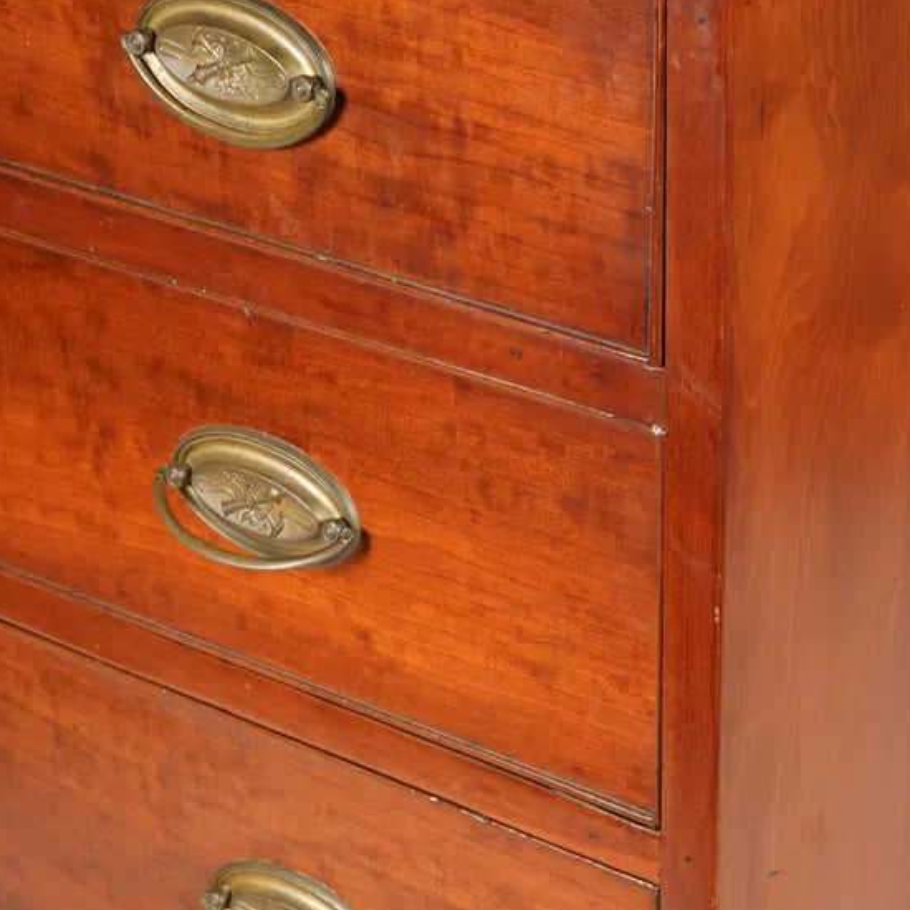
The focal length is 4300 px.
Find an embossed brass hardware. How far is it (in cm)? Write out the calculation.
Location: (232, 65)
Edges: (139, 20), (333, 113)
Span in pixels = sqrt((333 - 139)^2 + (113 - 20)^2) = 215 px
True span: about 7.6 cm
Depth = focal length * true span / span in pixels = 4300 * 7.6 / 215 = 152.0 cm
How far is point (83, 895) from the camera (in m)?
1.806
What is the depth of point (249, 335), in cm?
159.5
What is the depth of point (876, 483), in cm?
157.4
